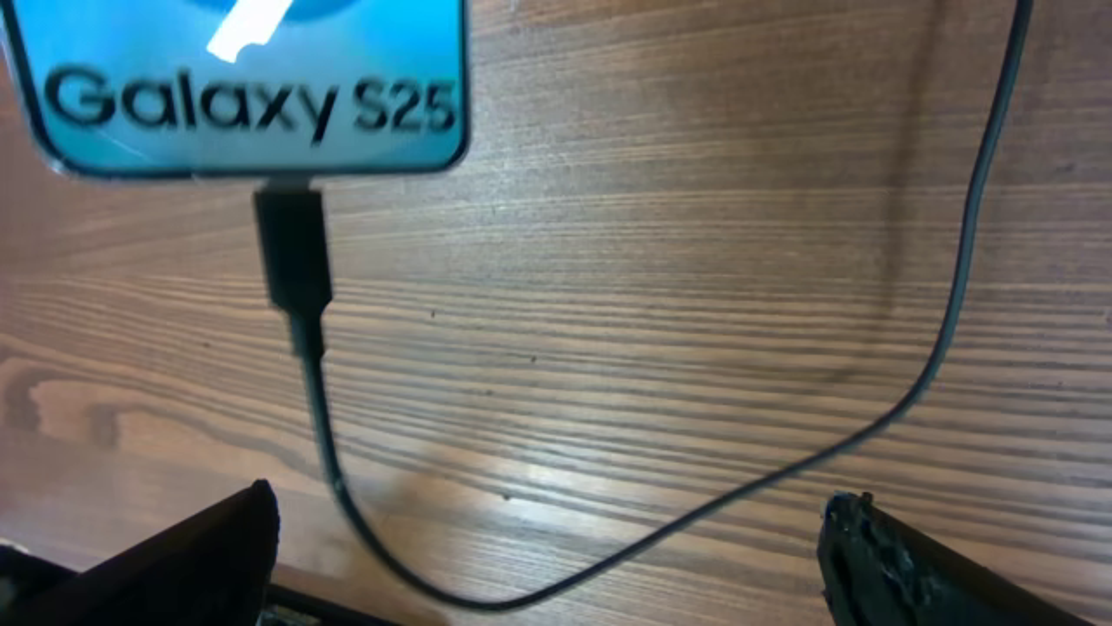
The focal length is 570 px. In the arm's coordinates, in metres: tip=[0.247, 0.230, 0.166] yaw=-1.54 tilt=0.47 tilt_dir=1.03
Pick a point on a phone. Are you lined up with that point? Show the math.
Phone: pixel (179, 87)
Spot straight below the gripper: (705, 323)
Error right in the picture ≈ -0.058 m
Error up in the picture ≈ 0.070 m
Picture right, in the arm's axes = (cos(yaw), sin(yaw)) = (cos(-1.54), sin(-1.54)) = (0.031, -1.000)
Picture up, in the arm's axes = (-sin(yaw), cos(yaw)) = (1.000, 0.031)
Move = error right × picture right + error up × picture up = -0.058 × (0.031, -1.000) + 0.070 × (1.000, 0.031) = (0.068, 0.060) m
Target = tip + move = (0.247, 0.230) + (0.068, 0.060) = (0.315, 0.290) m
Length of the move = √(0.068² + 0.060²) = 0.091 m
Lined up (within 0.02 m)? 0.091 ≥ 0.02, so no
